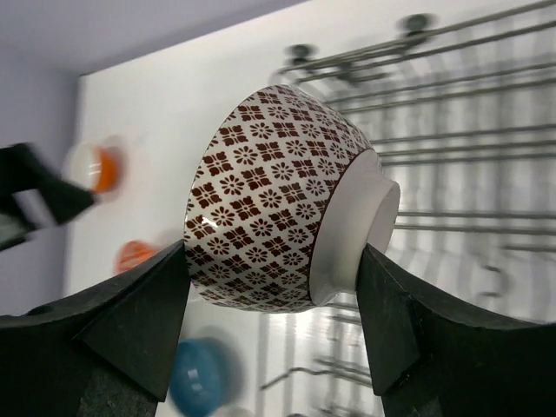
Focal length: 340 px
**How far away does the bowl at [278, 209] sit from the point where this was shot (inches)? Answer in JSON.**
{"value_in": 4.7}

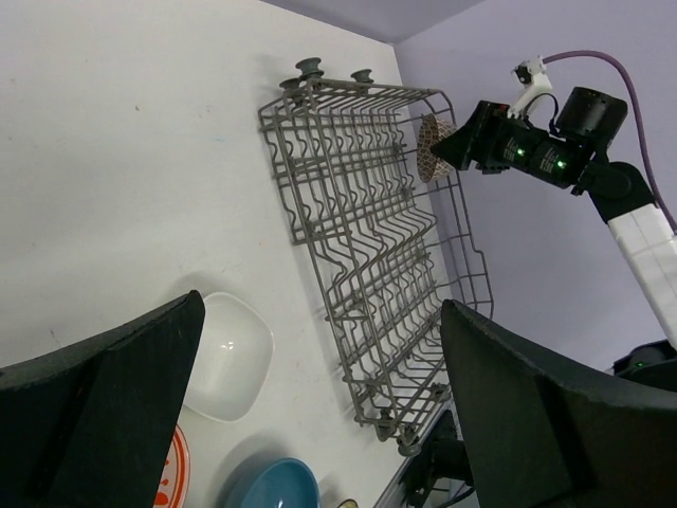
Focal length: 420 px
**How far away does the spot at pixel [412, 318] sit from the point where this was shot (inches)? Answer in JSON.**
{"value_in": 28.8}

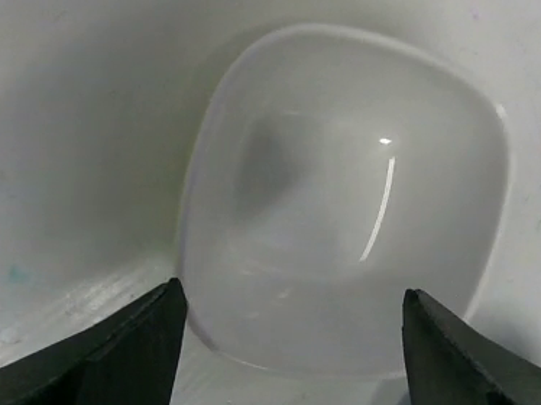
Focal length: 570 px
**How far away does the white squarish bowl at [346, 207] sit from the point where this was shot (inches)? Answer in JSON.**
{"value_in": 8.5}

